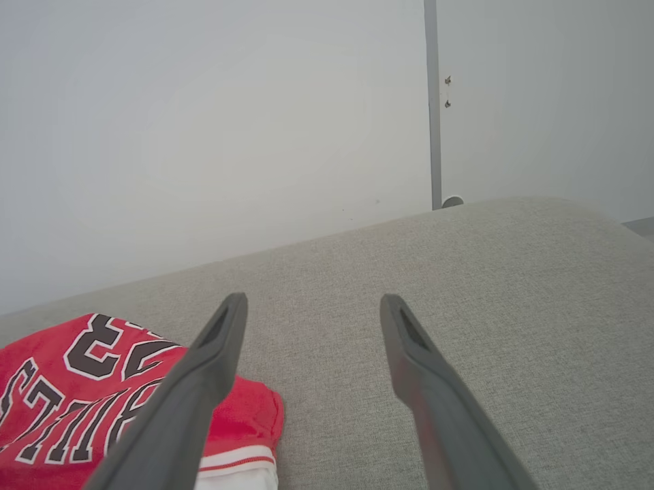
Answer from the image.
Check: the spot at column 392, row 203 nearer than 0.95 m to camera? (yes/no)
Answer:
Yes.
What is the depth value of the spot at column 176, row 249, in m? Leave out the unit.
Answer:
0.611
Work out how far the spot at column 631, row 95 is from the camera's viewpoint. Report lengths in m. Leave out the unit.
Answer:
0.642
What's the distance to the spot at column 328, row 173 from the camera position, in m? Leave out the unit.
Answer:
0.584
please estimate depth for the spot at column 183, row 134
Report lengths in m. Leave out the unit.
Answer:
0.516
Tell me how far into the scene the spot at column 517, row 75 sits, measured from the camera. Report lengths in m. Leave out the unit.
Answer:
0.598
